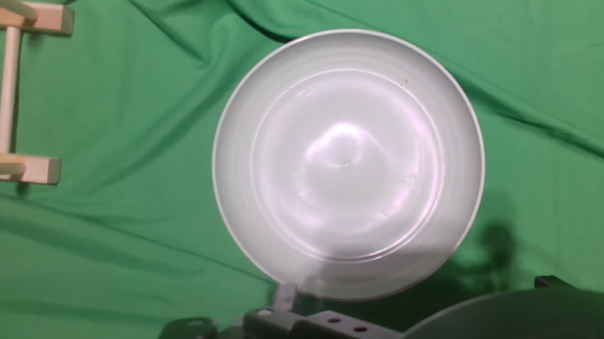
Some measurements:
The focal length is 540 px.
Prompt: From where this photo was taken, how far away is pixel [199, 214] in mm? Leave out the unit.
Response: 428

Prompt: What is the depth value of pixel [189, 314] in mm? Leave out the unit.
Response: 431

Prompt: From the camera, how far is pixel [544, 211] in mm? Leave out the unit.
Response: 418

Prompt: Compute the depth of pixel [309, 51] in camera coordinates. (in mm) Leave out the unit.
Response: 406

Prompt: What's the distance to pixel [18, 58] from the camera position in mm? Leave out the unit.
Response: 422

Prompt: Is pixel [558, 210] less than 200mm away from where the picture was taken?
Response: Nope.

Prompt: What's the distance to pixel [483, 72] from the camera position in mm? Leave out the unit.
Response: 415

